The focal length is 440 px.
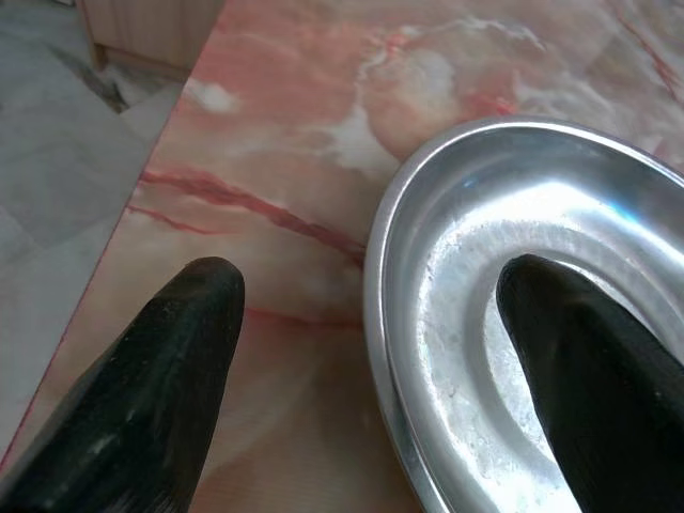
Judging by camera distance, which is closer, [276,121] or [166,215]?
[166,215]

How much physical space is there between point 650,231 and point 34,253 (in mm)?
1004

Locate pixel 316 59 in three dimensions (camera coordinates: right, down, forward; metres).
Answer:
(-0.015, -0.100, 0.218)

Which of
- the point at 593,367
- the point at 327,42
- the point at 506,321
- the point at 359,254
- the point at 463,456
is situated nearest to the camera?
the point at 593,367

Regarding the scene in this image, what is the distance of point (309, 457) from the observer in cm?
12.4

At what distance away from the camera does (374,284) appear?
124mm

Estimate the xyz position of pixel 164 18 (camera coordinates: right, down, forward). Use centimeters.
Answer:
(-40.9, -53.1, 95.4)

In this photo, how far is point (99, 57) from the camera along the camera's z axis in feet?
3.506

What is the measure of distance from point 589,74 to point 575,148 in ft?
0.496

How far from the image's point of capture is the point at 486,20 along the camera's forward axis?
288mm

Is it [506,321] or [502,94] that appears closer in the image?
[506,321]

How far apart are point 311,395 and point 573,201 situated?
0.462ft

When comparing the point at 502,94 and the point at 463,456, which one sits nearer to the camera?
the point at 463,456

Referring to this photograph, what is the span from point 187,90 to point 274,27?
6.8 centimetres

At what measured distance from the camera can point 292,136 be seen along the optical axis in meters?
0.187

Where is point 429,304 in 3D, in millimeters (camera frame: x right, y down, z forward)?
(29, 17, 152)

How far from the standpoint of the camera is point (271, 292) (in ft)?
0.484

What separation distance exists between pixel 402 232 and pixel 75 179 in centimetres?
101.7

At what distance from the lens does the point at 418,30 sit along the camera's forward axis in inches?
10.16

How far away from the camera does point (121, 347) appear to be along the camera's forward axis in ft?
0.212

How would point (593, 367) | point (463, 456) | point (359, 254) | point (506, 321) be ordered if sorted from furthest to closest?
point (359, 254) → point (463, 456) → point (506, 321) → point (593, 367)

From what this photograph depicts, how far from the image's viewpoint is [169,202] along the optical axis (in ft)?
0.507

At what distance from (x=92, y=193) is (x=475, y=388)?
39.63 inches
